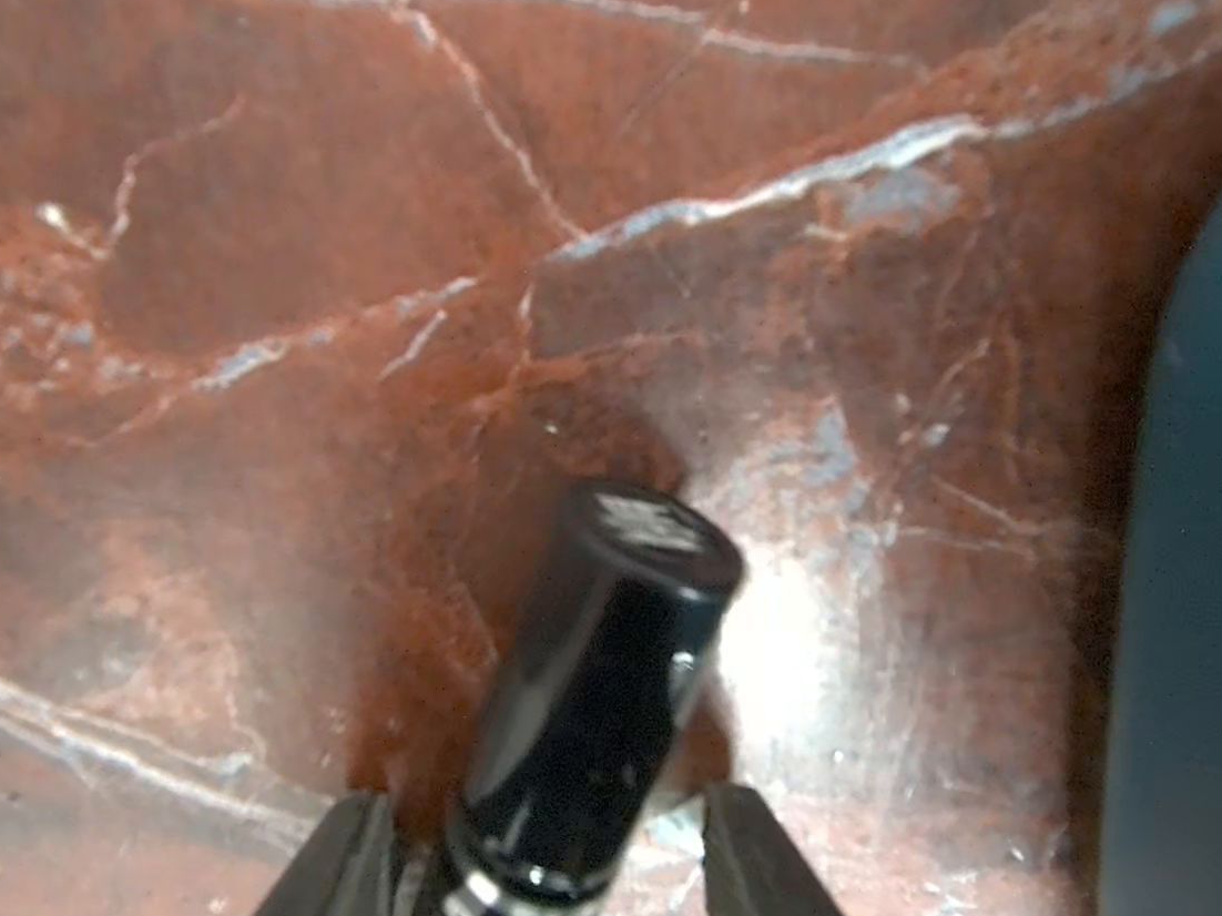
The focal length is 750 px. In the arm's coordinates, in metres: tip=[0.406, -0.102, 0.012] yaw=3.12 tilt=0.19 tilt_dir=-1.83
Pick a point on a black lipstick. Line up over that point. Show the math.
Black lipstick: at (510, 873)
Spot straight below the gripper: (547, 827)
Error right in the picture: about -0.004 m
Error up in the picture: about 0.009 m (as if seen from straight overhead; perspective puts the point's pixel below the landing spot)
Picture right, in the arm's axes = (cos(yaw), sin(yaw)) = (cos(3.12), sin(3.12)) = (-1.000, 0.022)
Picture up, in the arm's axes = (-sin(yaw), cos(yaw)) = (-0.022, -1.000)
Move = error right * picture right + error up * picture up = -0.004 * (-1.000, 0.022) + 0.009 * (-0.022, -1.000) = (0.004, -0.009) m
New position = tip + move = (0.406, -0.102) + (0.004, -0.009) = (0.410, -0.111) m
Distance to move = sqrt(0.004^2 + (-0.009)^2) = 0.010 m
Lined up before moving (within 0.02 m)? 0.010 < 0.02, so yes
